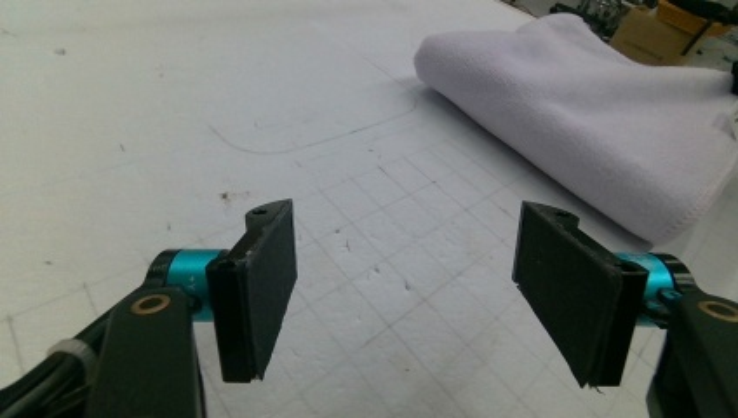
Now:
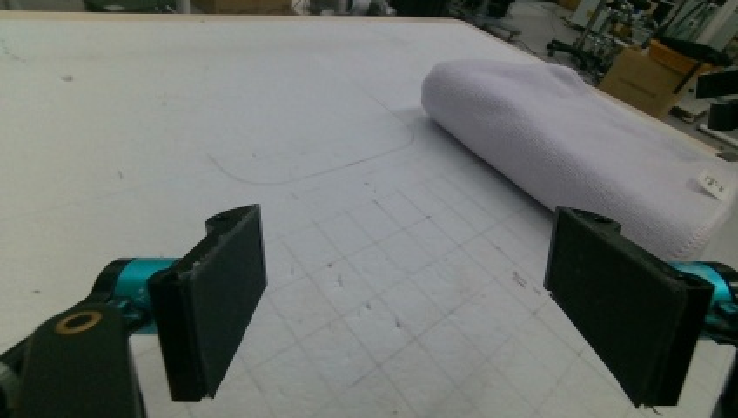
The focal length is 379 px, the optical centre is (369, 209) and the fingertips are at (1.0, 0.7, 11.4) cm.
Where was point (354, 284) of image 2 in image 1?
[362, 249]
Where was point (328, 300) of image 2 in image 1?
[336, 265]
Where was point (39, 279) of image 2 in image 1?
[49, 250]
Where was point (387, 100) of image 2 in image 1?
[388, 66]
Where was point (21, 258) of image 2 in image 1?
[30, 231]
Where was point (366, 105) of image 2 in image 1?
[366, 72]
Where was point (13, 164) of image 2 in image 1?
[13, 139]
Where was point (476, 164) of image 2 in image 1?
[479, 130]
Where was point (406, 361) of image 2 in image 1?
[416, 321]
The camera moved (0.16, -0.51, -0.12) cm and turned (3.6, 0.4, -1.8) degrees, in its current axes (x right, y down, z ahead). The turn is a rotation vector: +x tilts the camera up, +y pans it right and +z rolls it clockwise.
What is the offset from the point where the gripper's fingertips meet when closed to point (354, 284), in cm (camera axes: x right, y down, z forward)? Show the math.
In image 1: (362, 249)
Lens distortion: small
Corrected for the turn = (362, 249) rotated by (-3.6, -0.4, 1.8) degrees = (358, 273)
Shift in y = 273 − 284 = -11 px
Pixels from centre = 273 − 209 = 64 px
Depth = (focal length × move down − pixels from centre × move ahead) ÷ shift = (379 × (-0.51) − 64 × (-0.12)) ÷ (-11) = (-193.29 − (-7.68)) ÷ (-11) = -185.61 ÷ (-11) = 16.9 cm
Right of the camera = (x − centre x) × depth ÷ focal length = (354 − 369) × 16.9 ÷ 379 = -0.7 cm
Down from the camera = (y − centre y) × depth ÷ focal length = (284 − 209) × 16.9 ÷ 379 = 3.3 cm
From the fingertips = (right, down, depth) − fingertips = (-0.7, 3.3, 16.9) − (1.0, 0.7, 11.4) = (-1.7, 2.6, 5.5) cm
Between the fingers? no
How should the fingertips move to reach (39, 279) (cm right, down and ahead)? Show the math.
In image 1: (49, 250)
Lens distortion: small
Corrected for the turn = (49, 250) rotated by (-3.6, -0.4, 1.8) degrees = (40, 264)
Shift in y = 264 − 279 = -15 px
Pixels from centre = 264 − 209 = 55 px
Depth = (focal length × move down − pixels from centre × move ahead) ÷ shift = (379 × (-0.51) − 55 × (-0.12)) ÷ (-15) = (-193.29 − (-6.6)) ÷ (-15) = -186.69 ÷ (-15) = 12.4 cm
Right of the camera = (x − centre x) × depth ÷ focal length = (39 − 369) × 12.4 ÷ 379 = -10.8 cm
Down from the camera = (y − centre y) × depth ÷ focal length = (279 − 209) × 12.4 ÷ 379 = 2.3 cm
From the fingertips = (right, down, depth) − fingertips = (-10.8, 2.3, 12.4) − (1.0, 0.7, 11.4) = (-11.8, 1.6, 1.0) cm
Between the fingers? no
